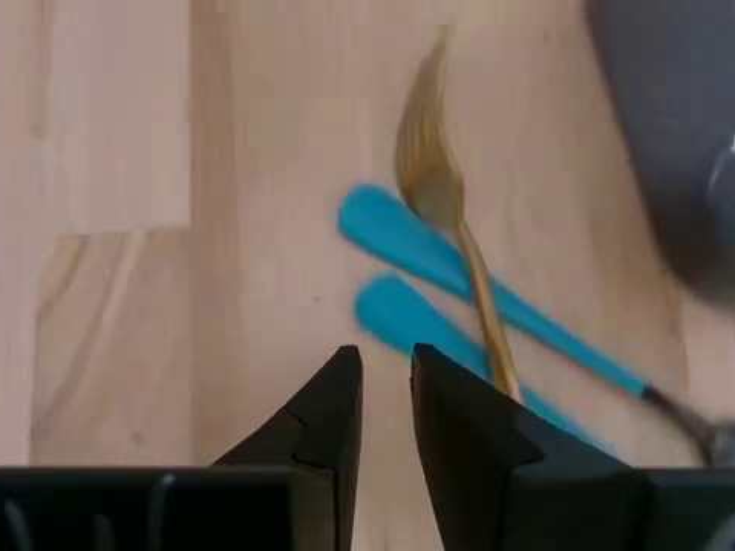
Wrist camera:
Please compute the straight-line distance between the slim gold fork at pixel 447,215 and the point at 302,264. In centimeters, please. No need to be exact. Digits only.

5

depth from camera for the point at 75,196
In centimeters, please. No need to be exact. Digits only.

15

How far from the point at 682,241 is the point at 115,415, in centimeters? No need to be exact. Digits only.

17

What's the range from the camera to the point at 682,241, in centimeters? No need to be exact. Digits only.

15

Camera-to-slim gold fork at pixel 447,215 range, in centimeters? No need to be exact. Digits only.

15

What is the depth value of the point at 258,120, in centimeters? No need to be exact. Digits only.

16

